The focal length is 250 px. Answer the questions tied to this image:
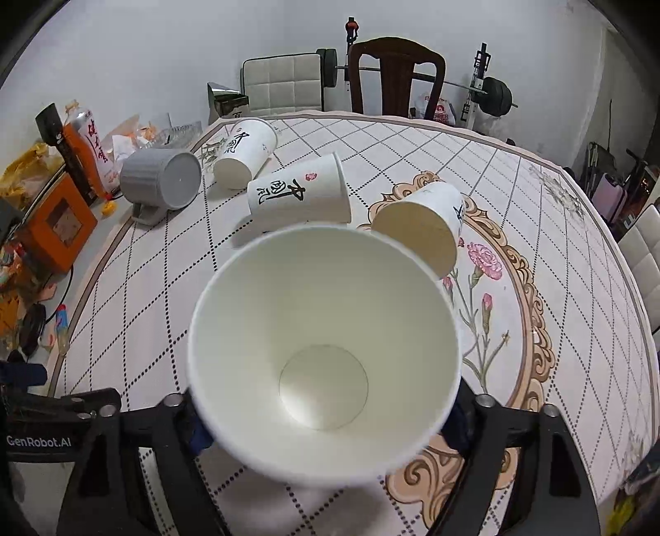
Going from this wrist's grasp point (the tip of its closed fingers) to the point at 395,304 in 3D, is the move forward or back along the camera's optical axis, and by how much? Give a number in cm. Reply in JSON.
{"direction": "back", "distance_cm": 2.4}

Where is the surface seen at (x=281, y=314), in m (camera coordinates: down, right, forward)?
(0.016, -0.023, 0.122)

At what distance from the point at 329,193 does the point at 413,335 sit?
152 millimetres

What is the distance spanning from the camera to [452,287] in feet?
0.703

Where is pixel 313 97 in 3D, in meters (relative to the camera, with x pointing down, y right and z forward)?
(-0.891, -0.073, 1.005)

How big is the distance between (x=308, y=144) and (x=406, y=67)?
862mm

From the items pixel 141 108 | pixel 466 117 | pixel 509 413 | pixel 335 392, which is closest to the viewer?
pixel 509 413

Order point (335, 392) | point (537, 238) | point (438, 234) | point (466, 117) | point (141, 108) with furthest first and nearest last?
point (466, 117) > point (141, 108) > point (537, 238) > point (438, 234) > point (335, 392)

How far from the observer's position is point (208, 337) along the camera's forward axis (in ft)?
0.263

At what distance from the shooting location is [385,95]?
878 mm

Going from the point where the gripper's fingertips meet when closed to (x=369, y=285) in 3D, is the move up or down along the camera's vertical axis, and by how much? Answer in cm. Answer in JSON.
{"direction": "up", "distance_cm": 3.4}

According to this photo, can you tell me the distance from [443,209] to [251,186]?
17.0cm

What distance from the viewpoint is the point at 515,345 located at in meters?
0.178

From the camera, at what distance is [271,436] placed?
3.15 inches

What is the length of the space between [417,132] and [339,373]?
474 millimetres

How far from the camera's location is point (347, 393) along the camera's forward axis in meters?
0.138

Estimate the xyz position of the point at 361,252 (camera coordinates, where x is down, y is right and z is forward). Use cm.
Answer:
(-1.1, 1.3, 10.2)

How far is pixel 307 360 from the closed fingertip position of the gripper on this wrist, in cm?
2.6

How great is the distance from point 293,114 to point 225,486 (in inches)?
24.64

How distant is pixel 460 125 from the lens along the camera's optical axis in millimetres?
1683

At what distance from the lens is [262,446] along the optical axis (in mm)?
65

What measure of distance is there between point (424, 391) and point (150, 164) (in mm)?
348

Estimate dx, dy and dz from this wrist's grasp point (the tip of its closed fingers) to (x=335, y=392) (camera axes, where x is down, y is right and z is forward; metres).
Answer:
(0.029, 0.003, 0.010)

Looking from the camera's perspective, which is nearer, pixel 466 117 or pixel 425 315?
pixel 425 315

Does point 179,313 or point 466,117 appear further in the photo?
point 466,117

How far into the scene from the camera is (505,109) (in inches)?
47.68

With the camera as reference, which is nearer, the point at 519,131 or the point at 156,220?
the point at 156,220
